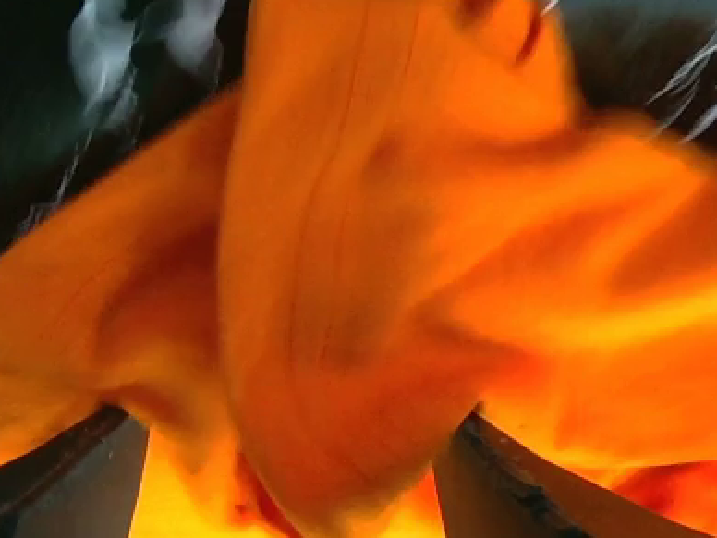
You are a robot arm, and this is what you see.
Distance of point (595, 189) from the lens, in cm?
13.6 centimetres

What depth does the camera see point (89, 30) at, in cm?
8.8 centimetres

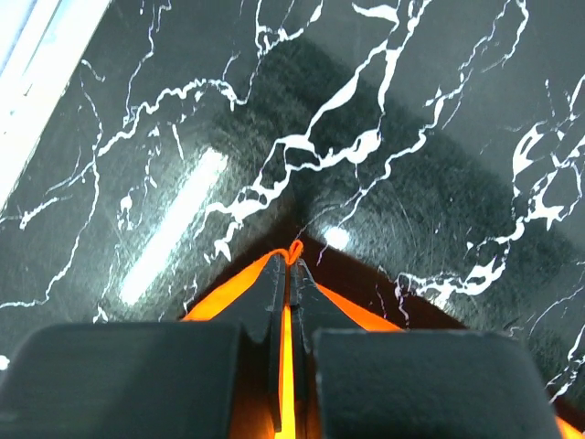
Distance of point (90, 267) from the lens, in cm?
20.1 centimetres

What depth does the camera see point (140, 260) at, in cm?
20.1 centimetres

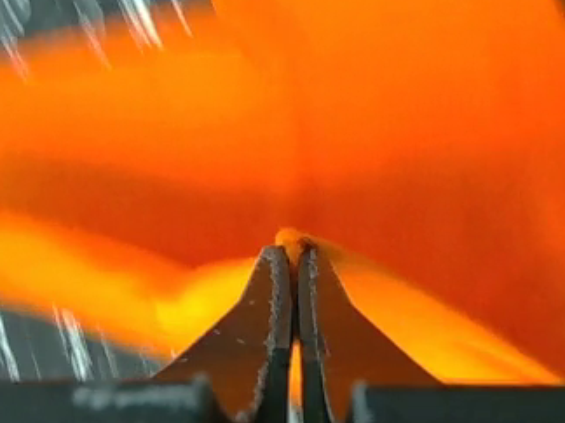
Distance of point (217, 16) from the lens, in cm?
43.4 centimetres

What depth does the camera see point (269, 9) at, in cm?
39.9 centimetres

